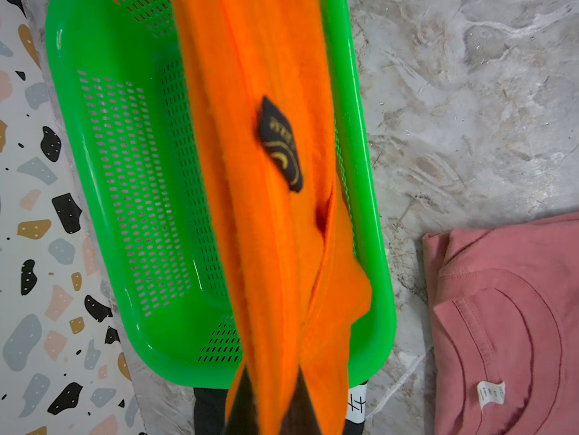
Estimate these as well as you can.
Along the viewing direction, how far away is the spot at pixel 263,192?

approximately 6.1 cm

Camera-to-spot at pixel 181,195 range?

approximately 32.0 cm

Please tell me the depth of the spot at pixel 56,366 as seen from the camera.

approximately 33.2 cm

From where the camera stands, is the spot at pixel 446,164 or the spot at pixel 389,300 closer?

the spot at pixel 389,300

